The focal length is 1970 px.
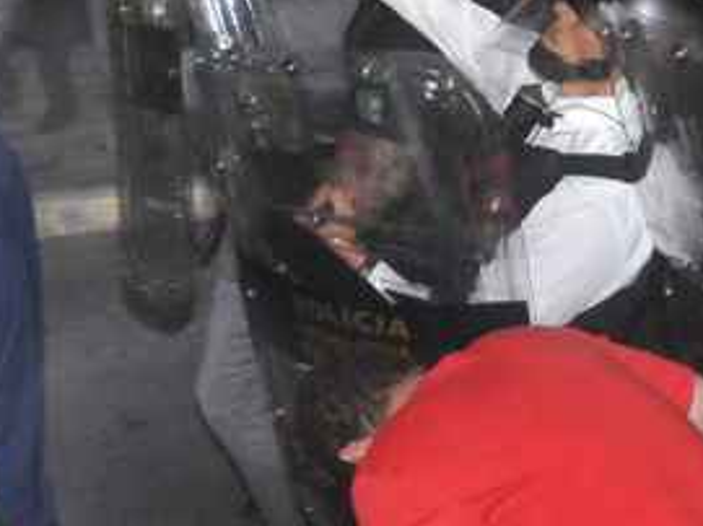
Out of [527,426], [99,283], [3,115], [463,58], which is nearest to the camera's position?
[527,426]

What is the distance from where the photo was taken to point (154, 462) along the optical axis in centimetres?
586

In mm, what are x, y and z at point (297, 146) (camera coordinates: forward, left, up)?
(3749, 104, 223)

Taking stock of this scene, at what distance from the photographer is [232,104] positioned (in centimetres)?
392

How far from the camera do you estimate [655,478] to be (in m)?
2.70

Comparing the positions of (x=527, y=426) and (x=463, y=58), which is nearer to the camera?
(x=527, y=426)

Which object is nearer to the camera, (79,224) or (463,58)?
(463,58)

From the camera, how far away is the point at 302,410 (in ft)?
12.0

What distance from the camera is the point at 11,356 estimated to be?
3076mm

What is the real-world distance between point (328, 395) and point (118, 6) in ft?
6.45

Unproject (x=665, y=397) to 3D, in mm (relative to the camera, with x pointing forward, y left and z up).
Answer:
(2977, -466, -199)

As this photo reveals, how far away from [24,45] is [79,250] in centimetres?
237

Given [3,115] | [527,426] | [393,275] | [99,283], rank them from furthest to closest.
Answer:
[3,115], [99,283], [393,275], [527,426]

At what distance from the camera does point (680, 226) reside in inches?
152

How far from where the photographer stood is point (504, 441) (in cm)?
269

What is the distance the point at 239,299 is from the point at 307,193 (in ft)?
3.16

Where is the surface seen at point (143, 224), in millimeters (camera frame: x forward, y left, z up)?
(5520, 584, 109)

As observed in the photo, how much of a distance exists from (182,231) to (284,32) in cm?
67

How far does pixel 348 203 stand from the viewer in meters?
3.52

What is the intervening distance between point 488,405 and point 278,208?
1081mm

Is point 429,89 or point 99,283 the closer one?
point 429,89

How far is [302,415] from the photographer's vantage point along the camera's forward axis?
367 cm

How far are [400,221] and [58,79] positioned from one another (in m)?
5.66
